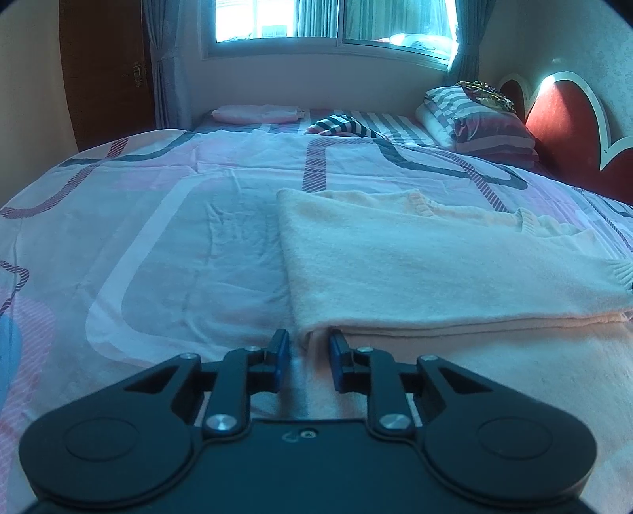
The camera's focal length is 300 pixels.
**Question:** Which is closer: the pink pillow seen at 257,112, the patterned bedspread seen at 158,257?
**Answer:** patterned bedspread

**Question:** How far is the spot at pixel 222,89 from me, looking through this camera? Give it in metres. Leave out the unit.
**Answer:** 1.575

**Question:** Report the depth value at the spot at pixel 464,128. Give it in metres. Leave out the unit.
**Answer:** 1.160

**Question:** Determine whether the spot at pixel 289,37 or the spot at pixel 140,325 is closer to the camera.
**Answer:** spot at pixel 140,325

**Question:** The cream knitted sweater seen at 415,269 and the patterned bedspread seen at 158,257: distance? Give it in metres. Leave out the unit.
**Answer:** 0.189

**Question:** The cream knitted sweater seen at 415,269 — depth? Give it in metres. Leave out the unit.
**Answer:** 0.187

